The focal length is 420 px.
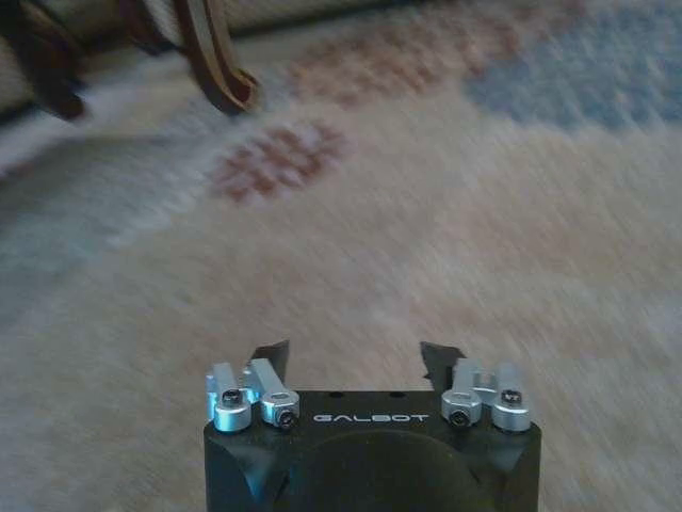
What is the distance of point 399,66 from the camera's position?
2.364ft

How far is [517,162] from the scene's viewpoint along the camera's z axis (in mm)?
430

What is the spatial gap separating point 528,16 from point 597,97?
34.4 cm

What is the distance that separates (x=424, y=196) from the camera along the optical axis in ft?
1.415

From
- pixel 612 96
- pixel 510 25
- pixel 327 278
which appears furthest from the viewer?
pixel 510 25

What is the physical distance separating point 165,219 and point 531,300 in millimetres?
439

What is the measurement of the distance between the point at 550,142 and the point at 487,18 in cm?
47.2

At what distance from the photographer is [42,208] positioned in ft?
2.192

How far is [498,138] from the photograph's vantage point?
474 millimetres

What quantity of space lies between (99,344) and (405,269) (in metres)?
0.294

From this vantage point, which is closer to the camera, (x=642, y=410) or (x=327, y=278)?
(x=642, y=410)

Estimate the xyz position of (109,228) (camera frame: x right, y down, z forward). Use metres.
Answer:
(-0.303, -0.041, 0.557)

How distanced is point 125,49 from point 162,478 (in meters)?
1.847

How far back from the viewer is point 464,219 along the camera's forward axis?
15.37 inches

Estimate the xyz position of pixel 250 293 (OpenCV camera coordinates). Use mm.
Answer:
(-79, 32, 392)

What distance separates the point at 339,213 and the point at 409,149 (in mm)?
133

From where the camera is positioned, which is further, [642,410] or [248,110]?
[248,110]

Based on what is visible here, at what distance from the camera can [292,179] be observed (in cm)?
52.9

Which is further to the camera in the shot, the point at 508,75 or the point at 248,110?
the point at 248,110

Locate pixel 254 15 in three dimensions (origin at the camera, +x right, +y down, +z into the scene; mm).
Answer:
(-241, -723, 1229)

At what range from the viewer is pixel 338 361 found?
31.3 centimetres

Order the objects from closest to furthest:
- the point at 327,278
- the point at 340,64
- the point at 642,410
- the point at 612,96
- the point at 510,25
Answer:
the point at 642,410 → the point at 327,278 → the point at 612,96 → the point at 510,25 → the point at 340,64

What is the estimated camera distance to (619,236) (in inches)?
12.87
